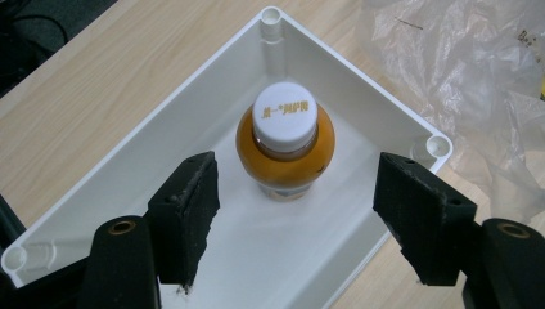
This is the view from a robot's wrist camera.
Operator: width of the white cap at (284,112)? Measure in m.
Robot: 0.029
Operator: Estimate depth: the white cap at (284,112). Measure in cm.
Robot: 12.8
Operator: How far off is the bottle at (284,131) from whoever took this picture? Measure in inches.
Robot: 5.0
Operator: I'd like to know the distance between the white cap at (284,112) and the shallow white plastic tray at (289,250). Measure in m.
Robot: 0.182
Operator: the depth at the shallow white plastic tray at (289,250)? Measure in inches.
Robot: 10.7
